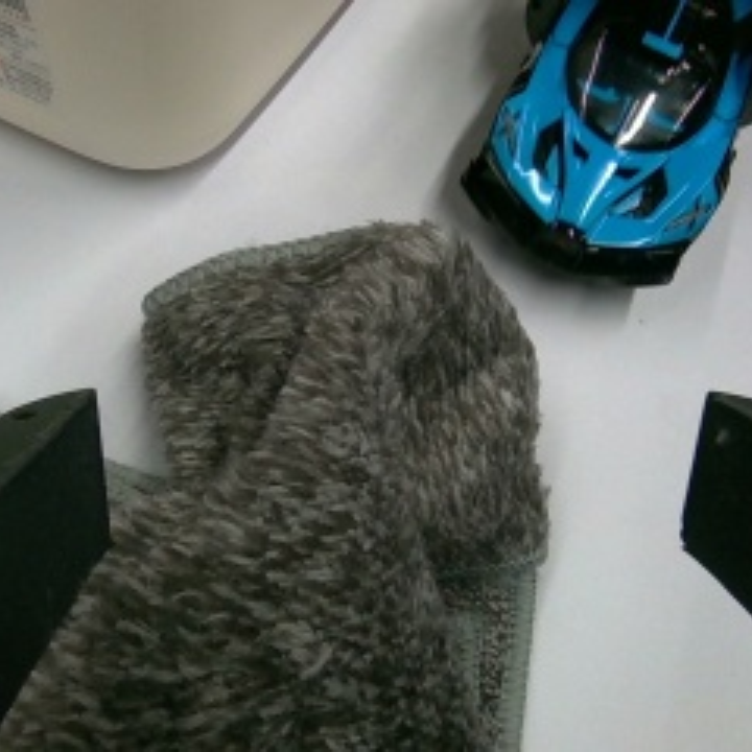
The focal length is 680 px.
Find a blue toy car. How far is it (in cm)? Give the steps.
Position in the image: (596, 177)
Edges: (511, 89), (731, 154)
Apparent span = √((731 − 511)² + (154 − 89)²) = 229 px
Actual span ≈ 6.5 cm
Depth = focal length × actual span / apparent span = 680 × 6.5 / 229 = 19.3 cm
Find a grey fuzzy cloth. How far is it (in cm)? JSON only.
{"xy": [299, 618], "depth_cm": 9.3}
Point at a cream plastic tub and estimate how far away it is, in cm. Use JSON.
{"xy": [130, 79], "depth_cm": 16.6}
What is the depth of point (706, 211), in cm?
18.9
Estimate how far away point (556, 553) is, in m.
0.172
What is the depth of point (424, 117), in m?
0.237
